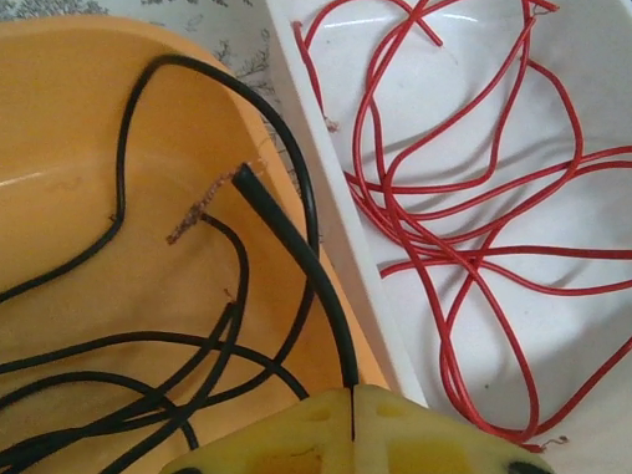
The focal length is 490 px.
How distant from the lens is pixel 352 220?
0.468 ft

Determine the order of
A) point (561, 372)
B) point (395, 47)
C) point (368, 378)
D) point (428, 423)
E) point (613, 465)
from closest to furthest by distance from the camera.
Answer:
1. point (428, 423)
2. point (368, 378)
3. point (613, 465)
4. point (561, 372)
5. point (395, 47)

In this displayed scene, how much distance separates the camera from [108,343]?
0.175 metres

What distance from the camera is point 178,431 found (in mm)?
172

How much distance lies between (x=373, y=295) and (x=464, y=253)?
9.2 cm

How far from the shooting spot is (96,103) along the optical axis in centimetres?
17.2

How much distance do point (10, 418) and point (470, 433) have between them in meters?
0.159

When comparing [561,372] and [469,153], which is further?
[469,153]

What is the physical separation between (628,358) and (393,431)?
0.631 ft

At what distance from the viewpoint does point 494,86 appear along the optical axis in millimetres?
245

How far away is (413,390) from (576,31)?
200mm

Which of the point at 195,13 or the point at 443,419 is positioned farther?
the point at 195,13

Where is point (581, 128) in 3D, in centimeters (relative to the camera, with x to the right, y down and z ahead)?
(13.5, -5.5, 23.7)

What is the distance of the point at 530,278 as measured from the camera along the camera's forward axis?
0.716ft

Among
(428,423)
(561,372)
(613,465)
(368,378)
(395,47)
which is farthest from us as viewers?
(395,47)

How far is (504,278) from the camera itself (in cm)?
21.6

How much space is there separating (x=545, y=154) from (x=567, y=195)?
0.080ft

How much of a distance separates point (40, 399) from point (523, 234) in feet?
0.684

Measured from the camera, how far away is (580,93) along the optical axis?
0.766 feet

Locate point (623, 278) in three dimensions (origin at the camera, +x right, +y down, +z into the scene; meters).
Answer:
(0.150, 0.020, 0.225)

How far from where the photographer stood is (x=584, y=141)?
23.8cm

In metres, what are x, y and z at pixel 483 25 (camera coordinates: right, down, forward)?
(0.091, -0.116, 0.258)

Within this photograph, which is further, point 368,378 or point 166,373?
point 166,373
